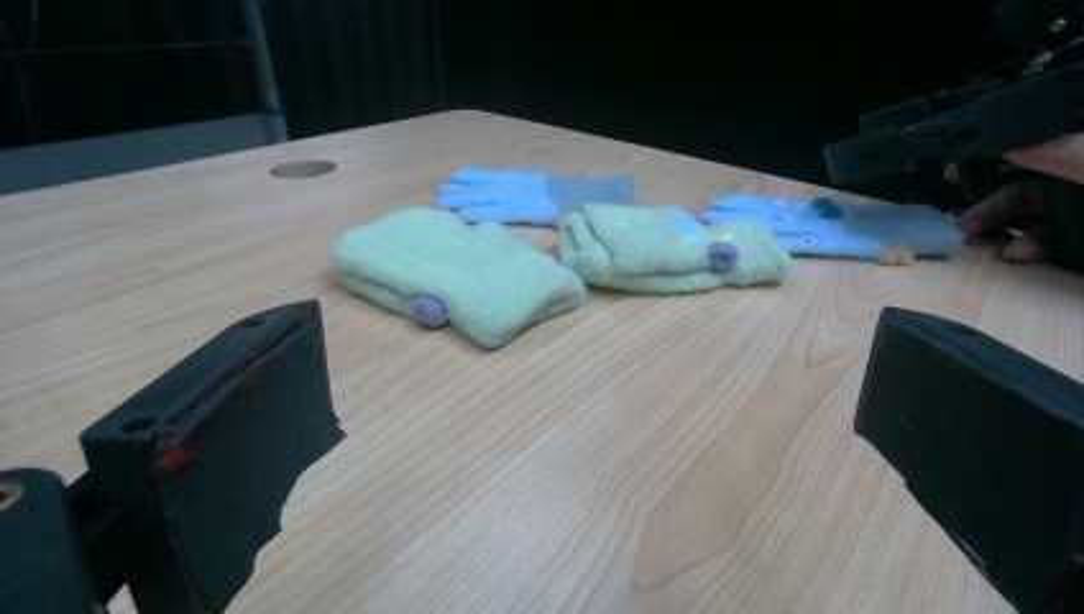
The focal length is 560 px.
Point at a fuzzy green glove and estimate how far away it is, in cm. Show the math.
Pixel: (446, 272)
Edges: (347, 235), (567, 311)
Size in pixels = √((567 - 347)² + (311 - 235)²) = 233 px
Physical size ≈ 11.3 cm
Distance = focal length · physical size / size in pixels = 560 · 11.3 / 233 = 27.2 cm
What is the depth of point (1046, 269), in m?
0.307
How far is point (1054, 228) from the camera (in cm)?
30.1
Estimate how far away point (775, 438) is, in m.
0.188
